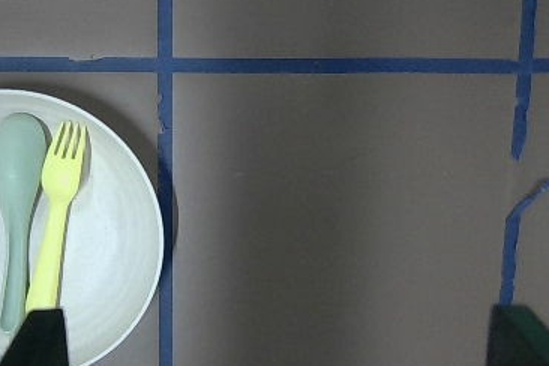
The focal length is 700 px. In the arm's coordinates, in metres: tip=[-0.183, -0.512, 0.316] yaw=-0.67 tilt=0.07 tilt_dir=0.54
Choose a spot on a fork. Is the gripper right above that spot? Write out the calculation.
Fork: at (68, 149)
Where the gripper would land: (242, 144)
Gap right in the picture ≈ -0.114 m
Gap up in the picture ≈ 0.000 m
Picture right, in the arm's axes = (cos(yaw), sin(yaw)) = (cos(-0.67), sin(-0.67)) = (0.784, -0.621)
Picture up, in the arm's axes = (-sin(yaw), cos(yaw)) = (0.621, 0.784)
Move = gap right × picture right + gap up × picture up = -0.114 × (0.784, -0.621) + 0.000 × (0.621, 0.784) = (-0.089, 0.071) m
New position = tip + move = (-0.183, -0.512) + (-0.089, 0.071) = (-0.272, -0.441) m
Distance to move = √((-0.089)² + 0.071²) = 0.114 m
Lined up (within 0.02 m)? 0.114 ≥ 0.02, so no
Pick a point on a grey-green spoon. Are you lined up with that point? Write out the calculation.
Grey-green spoon: at (18, 153)
Where the gripper would land: (242, 144)
Gap right in the picture ≈ -0.145 m
Gap up in the picture ≈ -0.002 m
Picture right, in the arm's axes = (cos(yaw), sin(yaw)) = (cos(-0.67), sin(-0.67)) = (0.784, -0.621)
Picture up, in the arm's axes = (-sin(yaw), cos(yaw)) = (0.621, 0.784)
Move = gap right × picture right + gap up × picture up = -0.145 × (0.784, -0.621) + (-0.002) × (0.621, 0.784) = (-0.115, 0.088) m
New position = tip + move = (-0.183, -0.512) + (-0.115, 0.088) = (-0.298, -0.424) m
Distance to move = √((-0.115)² + 0.088²) = 0.145 m
Lined up (within 0.02 m)? 0.145 ≥ 0.02, so no
